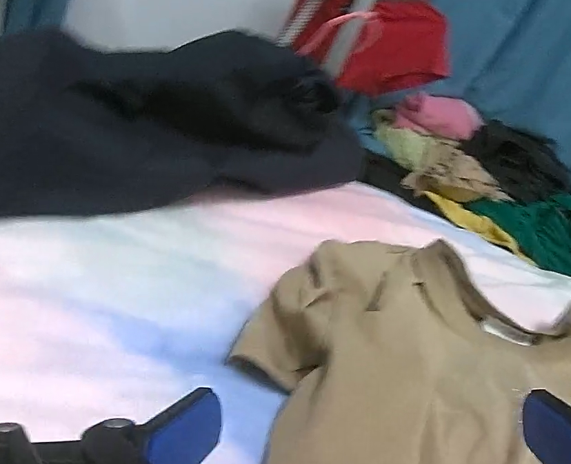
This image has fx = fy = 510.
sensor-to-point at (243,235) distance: 35.5 cm
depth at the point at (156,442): 9.8 cm
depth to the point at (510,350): 36.7 cm
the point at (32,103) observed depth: 26.9 cm
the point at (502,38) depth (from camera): 129.6 cm
